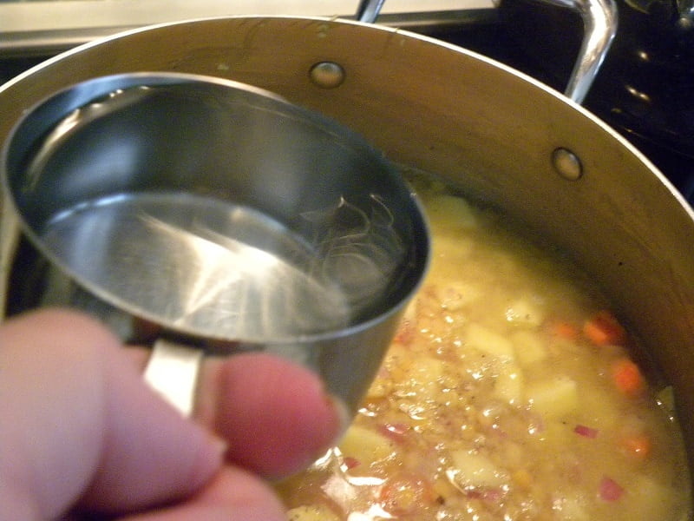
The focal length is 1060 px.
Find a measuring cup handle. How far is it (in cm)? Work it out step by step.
Position in the image: (174, 373)
Edge pixels: (163, 339), (187, 416)
Size in the image = sqrt((187 - 163)^2 + (416 - 339)^2) = 81 px
Physical size: about 1.6 cm
Depth = focal length * physical size / size in the image = 1060 * 1.6 / 81 = 20.9 cm
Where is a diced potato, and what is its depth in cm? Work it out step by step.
Position in the image: (474, 471)
Edge pixels: (451, 463), (508, 479)
Size in the image = sqrt((508 - 451)^2 + (479 - 463)^2) = 59 px
Physical size: about 1.6 cm
Depth = focal length * physical size / size in the image = 1060 * 1.6 / 59 = 28.7 cm
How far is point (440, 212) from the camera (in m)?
0.370
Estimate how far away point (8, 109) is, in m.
0.279
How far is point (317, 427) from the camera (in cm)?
22.8
